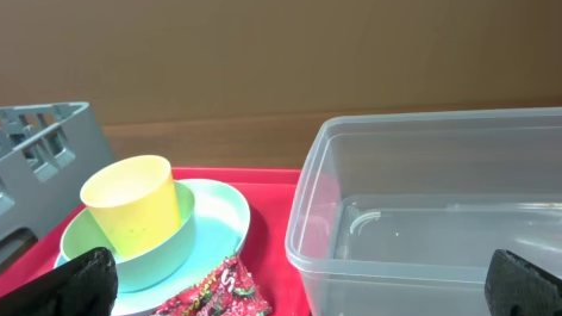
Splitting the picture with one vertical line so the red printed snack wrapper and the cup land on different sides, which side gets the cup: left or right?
left

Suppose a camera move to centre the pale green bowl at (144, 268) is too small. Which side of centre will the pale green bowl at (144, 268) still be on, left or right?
left

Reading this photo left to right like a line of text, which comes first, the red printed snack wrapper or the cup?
the cup

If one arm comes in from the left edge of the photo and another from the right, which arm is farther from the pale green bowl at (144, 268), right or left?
right

